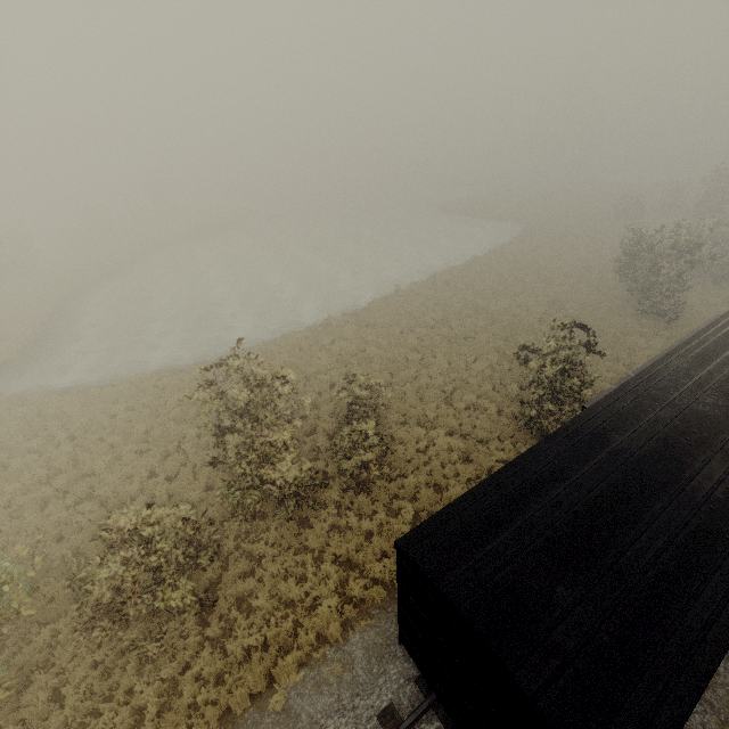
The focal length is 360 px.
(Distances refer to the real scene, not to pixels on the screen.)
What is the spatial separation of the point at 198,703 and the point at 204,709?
18 cm

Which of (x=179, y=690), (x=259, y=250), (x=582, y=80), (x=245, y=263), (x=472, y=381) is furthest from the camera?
(x=582, y=80)

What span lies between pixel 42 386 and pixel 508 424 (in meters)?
25.4

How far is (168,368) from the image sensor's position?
2180 centimetres

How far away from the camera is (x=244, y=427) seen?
39.6 ft

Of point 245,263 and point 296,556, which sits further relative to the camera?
point 245,263

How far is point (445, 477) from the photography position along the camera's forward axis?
44.8 ft

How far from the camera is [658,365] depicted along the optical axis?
9438 millimetres

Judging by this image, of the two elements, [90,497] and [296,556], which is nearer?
[296,556]

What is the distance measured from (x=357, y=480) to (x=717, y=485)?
396 inches

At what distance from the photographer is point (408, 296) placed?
93.8 feet

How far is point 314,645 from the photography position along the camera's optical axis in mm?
9289

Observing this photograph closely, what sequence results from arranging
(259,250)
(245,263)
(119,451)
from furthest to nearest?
(259,250) → (245,263) → (119,451)

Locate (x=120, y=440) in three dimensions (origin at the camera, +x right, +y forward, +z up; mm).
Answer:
(-10746, 16031, -3331)

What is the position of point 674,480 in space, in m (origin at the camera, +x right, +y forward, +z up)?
(5.31, 6.23, -1.98)

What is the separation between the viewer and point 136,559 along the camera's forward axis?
8406mm

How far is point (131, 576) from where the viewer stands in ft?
26.4

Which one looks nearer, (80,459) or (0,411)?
(80,459)
